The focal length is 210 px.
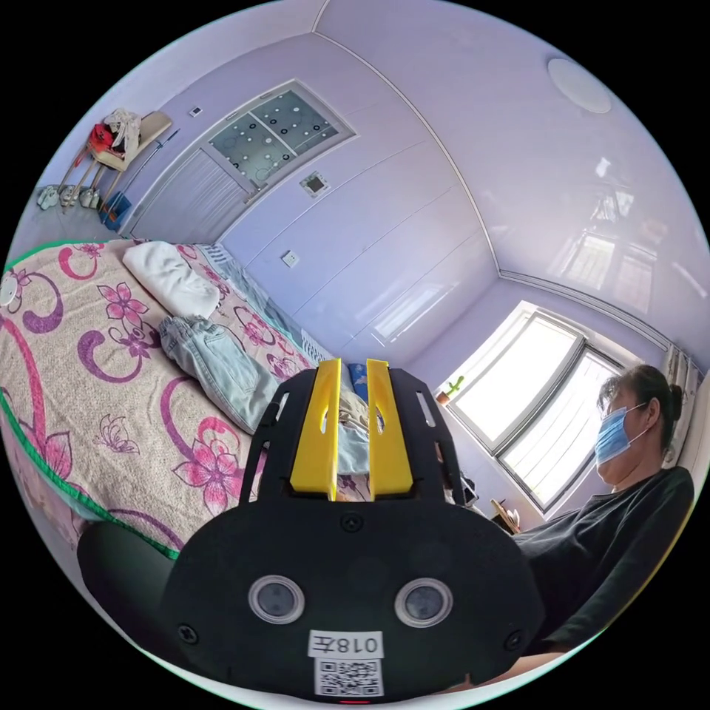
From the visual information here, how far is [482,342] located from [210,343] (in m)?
2.587

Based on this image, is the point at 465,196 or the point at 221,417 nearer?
the point at 221,417

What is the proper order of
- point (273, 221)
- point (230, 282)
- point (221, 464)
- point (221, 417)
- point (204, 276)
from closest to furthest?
1. point (221, 464)
2. point (221, 417)
3. point (204, 276)
4. point (230, 282)
5. point (273, 221)

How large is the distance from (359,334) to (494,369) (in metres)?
1.568

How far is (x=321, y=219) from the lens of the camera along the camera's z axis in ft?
5.300

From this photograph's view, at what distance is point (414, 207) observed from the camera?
5.838ft

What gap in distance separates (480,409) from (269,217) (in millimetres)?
2703

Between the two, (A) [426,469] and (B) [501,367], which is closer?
(A) [426,469]

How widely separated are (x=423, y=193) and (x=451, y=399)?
2.264 meters

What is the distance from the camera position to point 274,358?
960 millimetres

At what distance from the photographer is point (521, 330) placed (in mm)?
1998

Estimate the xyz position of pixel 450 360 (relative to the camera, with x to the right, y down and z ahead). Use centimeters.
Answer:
(112.3, 0.1, 235.7)

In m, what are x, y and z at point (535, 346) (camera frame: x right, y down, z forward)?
(1.981, -0.154, 1.786)

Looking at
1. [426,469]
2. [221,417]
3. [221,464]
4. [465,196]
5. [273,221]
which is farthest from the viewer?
[465,196]

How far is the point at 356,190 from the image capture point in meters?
1.559

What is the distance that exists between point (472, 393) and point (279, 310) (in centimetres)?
209.6

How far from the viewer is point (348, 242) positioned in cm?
179.7

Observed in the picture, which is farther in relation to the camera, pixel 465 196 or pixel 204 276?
pixel 465 196

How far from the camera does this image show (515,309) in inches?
84.53

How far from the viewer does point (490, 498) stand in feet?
4.041

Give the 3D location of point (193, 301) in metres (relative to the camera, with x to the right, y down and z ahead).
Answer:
(-0.543, -0.195, 0.545)

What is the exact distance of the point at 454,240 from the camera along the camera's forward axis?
82.31 inches

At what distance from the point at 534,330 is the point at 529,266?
85.3 centimetres
